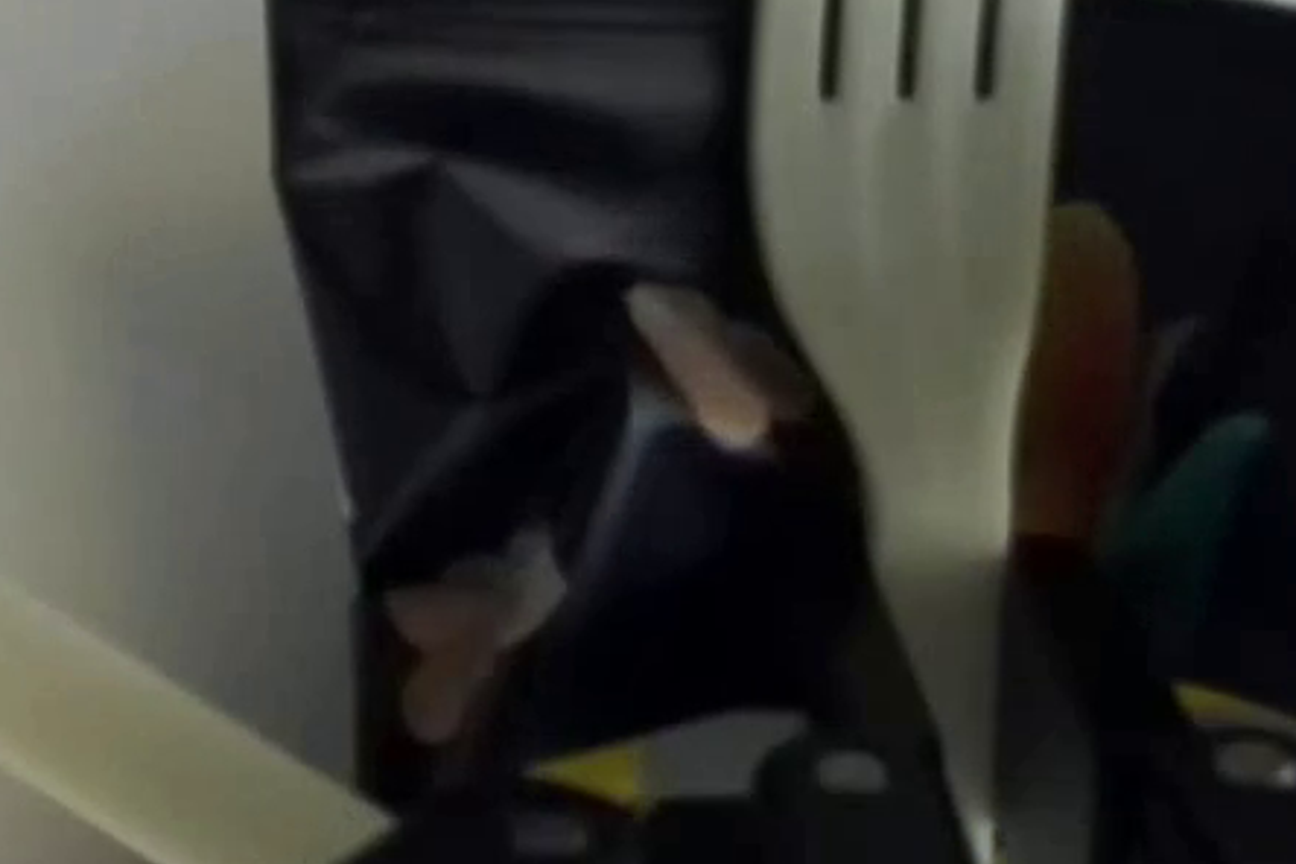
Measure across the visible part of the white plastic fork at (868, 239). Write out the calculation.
True size: about 2.1 cm
Edge pixels: (758, 230), (1040, 255)
Size in the image = sqrt((1040 - 758)^2 + (255 - 230)^2) = 283 px
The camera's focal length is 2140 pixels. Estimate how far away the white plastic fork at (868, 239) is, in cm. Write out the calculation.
Depth = focal length * true size / size in the image = 2140 * 2.1 / 283 = 15.9 cm
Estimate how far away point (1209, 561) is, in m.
0.153
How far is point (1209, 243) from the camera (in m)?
0.152
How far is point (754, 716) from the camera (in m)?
0.159
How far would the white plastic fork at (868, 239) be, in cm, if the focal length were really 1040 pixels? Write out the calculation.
Depth = focal length * true size / size in the image = 1040 * 2.1 / 283 = 7.7 cm
